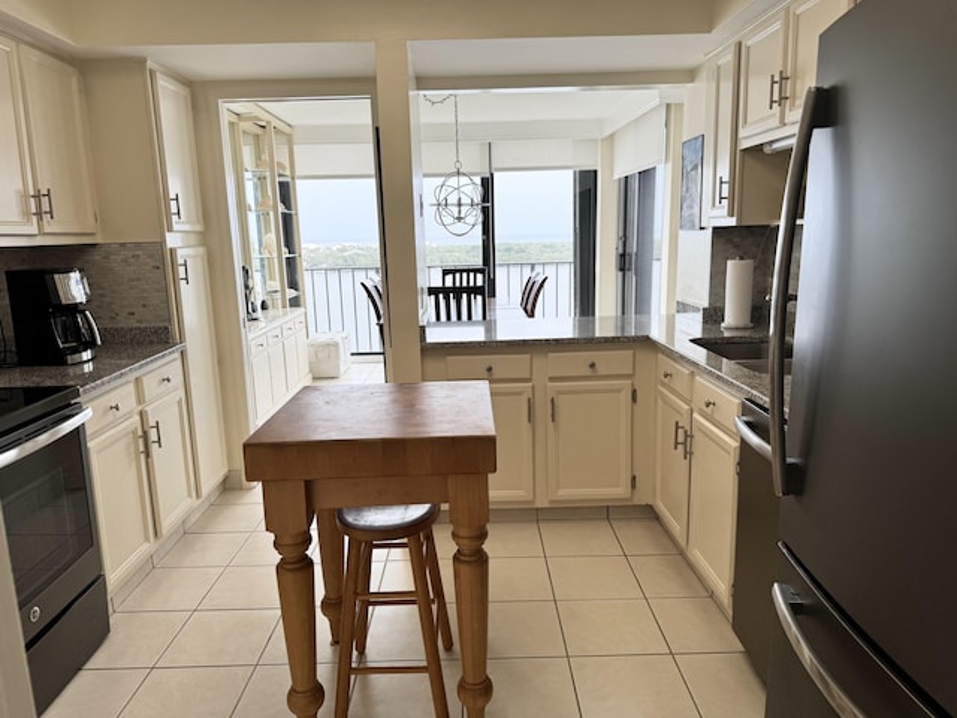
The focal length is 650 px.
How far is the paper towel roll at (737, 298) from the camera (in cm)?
298.8
